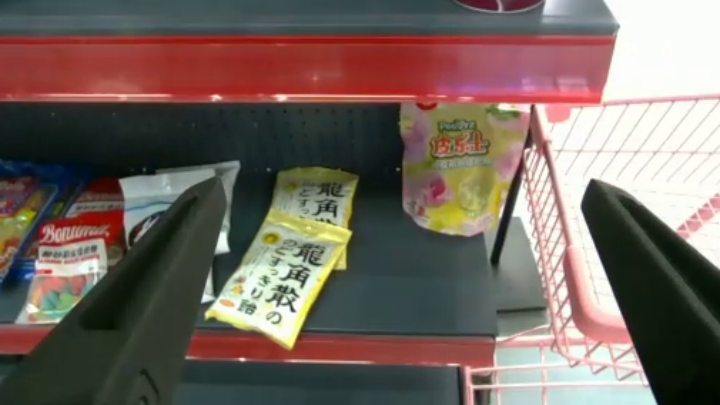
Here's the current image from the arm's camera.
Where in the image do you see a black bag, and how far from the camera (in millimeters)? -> I can't tell, because I don't see any black bag.
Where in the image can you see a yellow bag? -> (x=292, y=261)
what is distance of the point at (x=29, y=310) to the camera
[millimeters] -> It's about 636 millimeters away.
